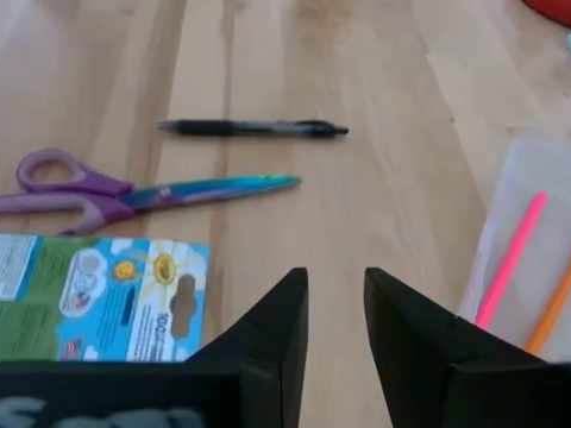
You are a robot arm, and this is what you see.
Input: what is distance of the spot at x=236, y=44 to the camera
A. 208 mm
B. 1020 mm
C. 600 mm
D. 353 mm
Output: D
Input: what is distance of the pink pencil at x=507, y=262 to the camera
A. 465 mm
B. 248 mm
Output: B
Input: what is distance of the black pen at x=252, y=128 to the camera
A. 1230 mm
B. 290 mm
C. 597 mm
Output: B
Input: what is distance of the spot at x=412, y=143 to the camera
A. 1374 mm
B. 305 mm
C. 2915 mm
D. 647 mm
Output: B
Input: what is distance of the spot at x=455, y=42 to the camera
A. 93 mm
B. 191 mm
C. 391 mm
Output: C
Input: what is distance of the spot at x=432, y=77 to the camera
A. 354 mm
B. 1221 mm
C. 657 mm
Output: A
